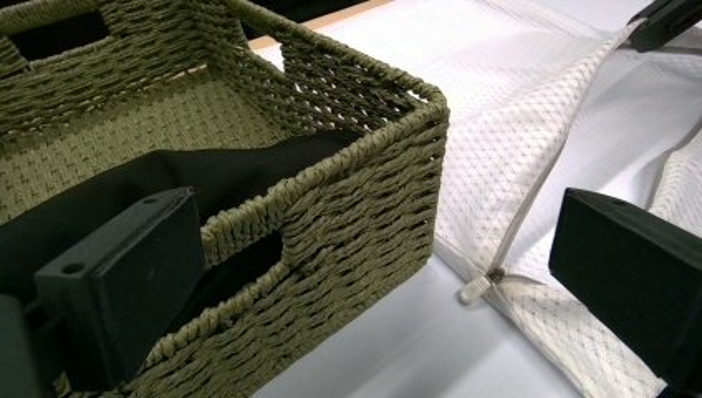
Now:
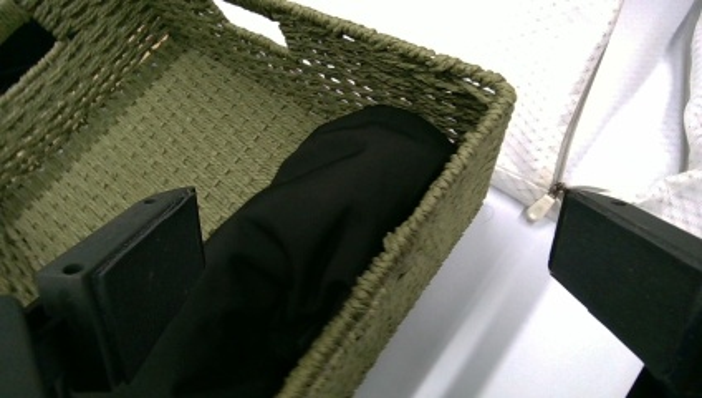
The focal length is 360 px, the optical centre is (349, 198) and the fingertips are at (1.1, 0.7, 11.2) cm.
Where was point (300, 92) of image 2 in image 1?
[291, 124]
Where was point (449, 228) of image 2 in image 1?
[374, 258]
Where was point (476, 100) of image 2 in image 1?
[412, 109]
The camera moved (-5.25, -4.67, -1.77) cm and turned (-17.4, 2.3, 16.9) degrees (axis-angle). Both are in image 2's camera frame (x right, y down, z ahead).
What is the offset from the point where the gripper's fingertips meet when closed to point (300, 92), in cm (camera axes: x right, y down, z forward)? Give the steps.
Same point in image 1: (291, 124)
Lens distortion: small
With the camera's turn undone = (291, 124) rotated by (17.4, -2.3, -16.9) degrees = (230, 25)
Disparity in x = 230 - 300 = -70 px
Pixels from centre = 230 - 349 = -119 px
Depth = (focal length × move right - pixels from centre × move ahead) / disparity = (360 × (-5.25) - (-119) × (-1.77)) / (-70) = (-1890 - 210.63) / (-70) = -2100.63 / (-70) = 30.0 cm
Right of the camera = (x - centre x) × depth / focal length = (300 - 349) × 30.0 / 360 = -4.1 cm
Down from the camera = (y - centre y) × depth / focal length = (92 - 198) × 30.0 / 360 = -8.8 cm
Offset = (right, down, depth) - fingertips = (-4.1, -8.8, 30.0) - (1.1, 0.7, 11.2) = (-5.2, -9.5, 18.8) cm
Between the fingers? no
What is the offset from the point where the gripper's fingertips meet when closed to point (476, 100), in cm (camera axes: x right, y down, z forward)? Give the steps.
Same point in image 1: (412, 109)
Lens distortion: small
With the camera's turn undone = (412, 109) rotated by (17.4, -2.3, -16.9) degrees = (355, -34)
Disparity in y = -34 - 100 = -134 px
Pixels from centre = -34 - 198 = -232 px
Depth = (focal length × move down - pixels from centre × move ahead) / disparity = (360 × (-4.67) - (-232) × (-1.77)) / (-134) = (-1681.2 - 410.64) / (-134) = -2091.84 / (-134) = 15.6 cm
Right of the camera = (x - centre x) × depth / focal length = (476 - 349) × 15.6 / 360 = 5.5 cm
Down from the camera = (y - centre y) × depth / focal length = (100 - 198) × 15.6 / 360 = -4.2 cm
Offset = (right, down, depth) - fingertips = (5.5, -4.2, 15.6) - (1.1, 0.7, 11.2) = (4.4, -4.9, 4.4) cm
Between the fingers? no
